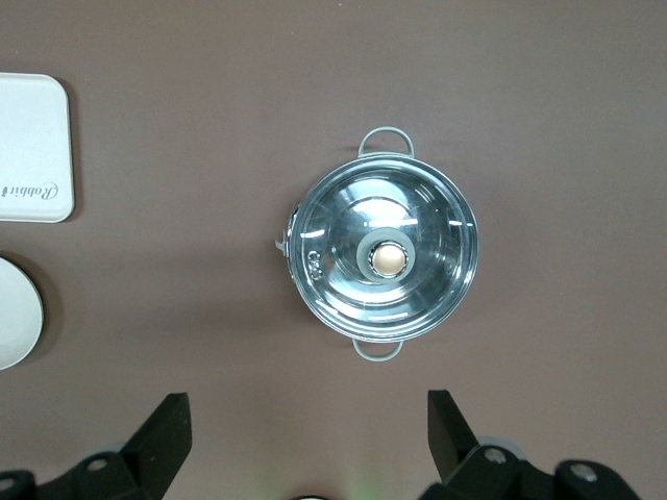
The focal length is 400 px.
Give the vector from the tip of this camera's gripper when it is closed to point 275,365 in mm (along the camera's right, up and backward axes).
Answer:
(-90, -130, -510)

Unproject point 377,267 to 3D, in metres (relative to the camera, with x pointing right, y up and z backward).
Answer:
(0.048, -0.018, -0.465)

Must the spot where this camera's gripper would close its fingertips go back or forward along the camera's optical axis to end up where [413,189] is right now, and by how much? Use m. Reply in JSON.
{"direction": "forward", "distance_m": 0.389}

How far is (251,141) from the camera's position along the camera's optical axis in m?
0.62

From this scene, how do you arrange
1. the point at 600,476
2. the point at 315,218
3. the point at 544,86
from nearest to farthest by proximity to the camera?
the point at 600,476 < the point at 315,218 < the point at 544,86

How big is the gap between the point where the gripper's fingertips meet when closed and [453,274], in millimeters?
418

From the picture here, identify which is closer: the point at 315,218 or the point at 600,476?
the point at 600,476

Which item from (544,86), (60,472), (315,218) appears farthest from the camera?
(60,472)

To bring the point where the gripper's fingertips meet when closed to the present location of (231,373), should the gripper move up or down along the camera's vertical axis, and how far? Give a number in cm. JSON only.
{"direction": "down", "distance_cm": 14.5}

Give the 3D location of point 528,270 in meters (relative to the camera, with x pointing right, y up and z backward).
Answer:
(0.311, -0.030, -0.647)

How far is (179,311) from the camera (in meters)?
0.66

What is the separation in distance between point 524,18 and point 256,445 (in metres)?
0.81

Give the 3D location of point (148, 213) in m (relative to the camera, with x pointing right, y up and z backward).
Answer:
(-0.297, 0.061, -0.635)

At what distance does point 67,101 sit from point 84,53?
76 mm

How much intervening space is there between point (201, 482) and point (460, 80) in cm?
79.8

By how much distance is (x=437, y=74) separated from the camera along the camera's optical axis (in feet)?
1.97

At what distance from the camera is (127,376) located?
26.72 inches

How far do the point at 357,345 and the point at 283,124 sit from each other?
1.215ft

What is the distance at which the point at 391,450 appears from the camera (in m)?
0.70

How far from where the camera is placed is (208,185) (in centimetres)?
62.9

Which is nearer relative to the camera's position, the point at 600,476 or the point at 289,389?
the point at 600,476

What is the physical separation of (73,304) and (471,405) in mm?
687

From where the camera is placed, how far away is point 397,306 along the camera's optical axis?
0.57m

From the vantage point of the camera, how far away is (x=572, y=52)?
59.6 cm

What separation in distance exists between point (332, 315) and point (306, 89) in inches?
13.35

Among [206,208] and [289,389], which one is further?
[289,389]

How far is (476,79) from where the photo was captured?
23.71 inches
